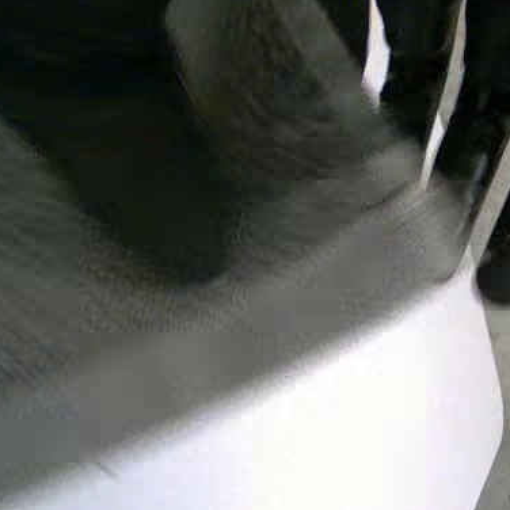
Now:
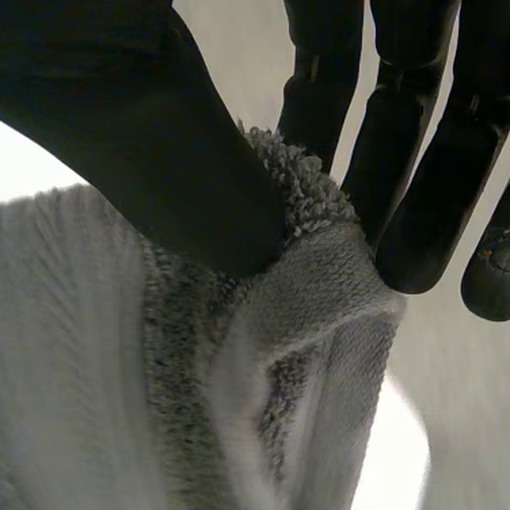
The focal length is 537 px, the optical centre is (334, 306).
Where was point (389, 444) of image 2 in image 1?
[469, 442]
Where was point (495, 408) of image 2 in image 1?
out of view
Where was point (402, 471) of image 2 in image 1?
[472, 476]
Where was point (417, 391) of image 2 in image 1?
[506, 389]
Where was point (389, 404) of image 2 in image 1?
[479, 396]
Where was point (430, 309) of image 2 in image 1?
out of view
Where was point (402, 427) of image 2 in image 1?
[483, 426]
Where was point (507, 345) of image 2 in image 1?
out of view
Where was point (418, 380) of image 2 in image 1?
out of view
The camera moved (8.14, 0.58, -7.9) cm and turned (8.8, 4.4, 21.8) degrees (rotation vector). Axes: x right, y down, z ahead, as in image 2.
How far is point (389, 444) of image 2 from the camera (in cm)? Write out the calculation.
Match in image 1: (469, 442)
Lens distortion: small
Without the rotation = (469, 442) rotated by (-8.8, -4.4, -21.8) degrees = (489, 473)
Disparity in x = 489 - 389 = 100 px
Pixels from centre = 489 - 334 = 155 px
Depth = (focal length * move right - pixels from centre * move ahead) / disparity = (537 * 8.14 - 155 * (-7.9)) / 100 = (4371.18 - (-1224.5)) / 100 = 5595.68 / 100 = 56.0 cm
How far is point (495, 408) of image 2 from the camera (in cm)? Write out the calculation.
Match in image 1: out of view, so can't triangulate
Estimated depth: about 65.9 cm
